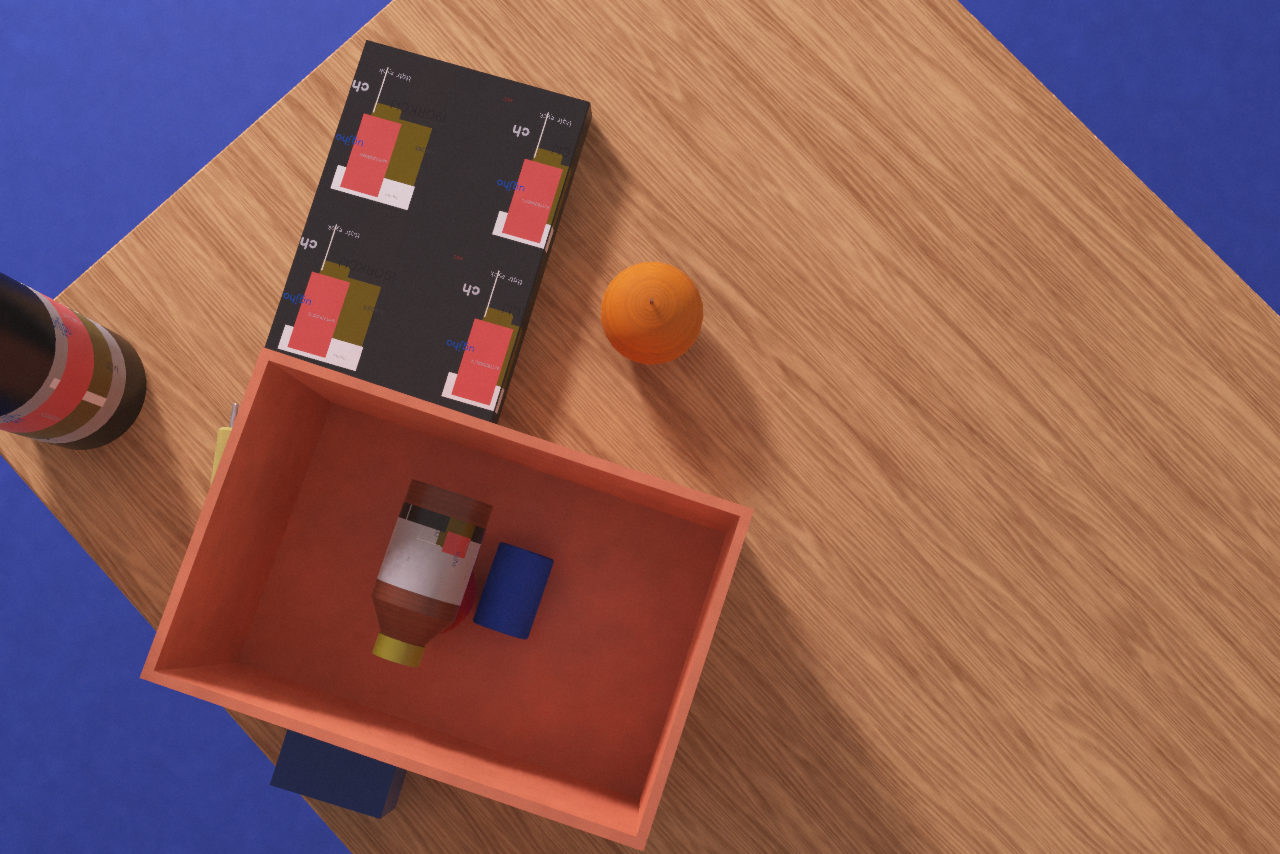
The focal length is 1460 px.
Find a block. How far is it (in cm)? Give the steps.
Pixel: (337, 775)
Edges: (278, 757), (398, 795)
Size in pixels = √((398 - 278)² + (795 - 757)²) = 126 px
Real size ≈ 8.0 cm
Distance = focal length · real size / size in pixels = 1460 · 8.0 / 126 = 92.7 cm
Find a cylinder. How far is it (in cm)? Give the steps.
Pixel: (513, 591)
Edges: (499, 631), (526, 550)
Size in pixels = √((526 - 499)² + (631 - 550)²) = 85 px
Real size ≈ 5.5 cm
Distance = focal length · real size / size in pixels = 1460 · 5.5 / 85 = 94.5 cm
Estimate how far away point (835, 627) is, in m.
0.994
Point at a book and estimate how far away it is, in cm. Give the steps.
Pixel: (431, 229)
Edges: (317, 189), (546, 264)
Size in pixels = √((546 - 317)² + (264 - 189)²) = 241 px
Real size ≈ 16.7 cm
Distance = focal length · real size / size in pixels = 1460 · 16.7 / 241 = 101.2 cm
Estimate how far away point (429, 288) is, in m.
0.998
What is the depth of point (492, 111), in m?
1.013
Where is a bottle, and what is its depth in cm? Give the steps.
Pixel: (426, 569)
Edges: (394, 661), (452, 492)
Size in pixels = √((452 - 394)² + (661 - 492)²) = 179 px
Real size ≈ 10.8 cm
Distance = focal length · real size / size in pixels = 1460 · 10.8 / 179 = 88.1 cm
